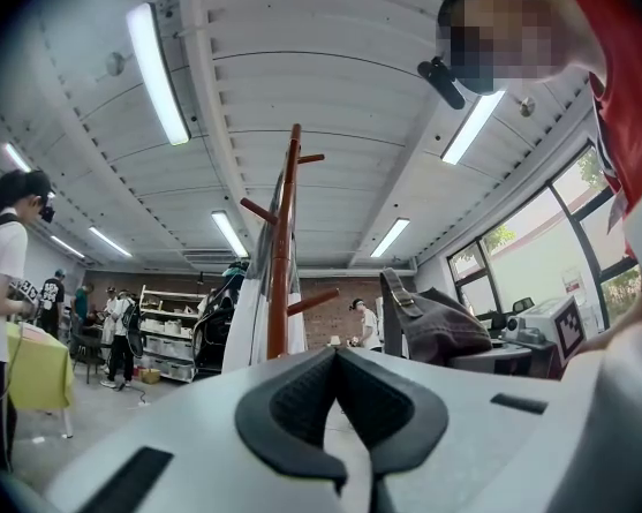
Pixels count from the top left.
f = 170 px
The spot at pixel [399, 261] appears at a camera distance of 4350 millimeters.
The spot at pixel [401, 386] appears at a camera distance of 69 millimeters.
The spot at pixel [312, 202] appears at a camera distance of 2523 millimeters.
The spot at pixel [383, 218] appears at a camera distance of 2747 millimeters.
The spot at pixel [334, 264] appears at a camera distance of 4415 millimeters.
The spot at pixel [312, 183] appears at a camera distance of 2209 millimeters.
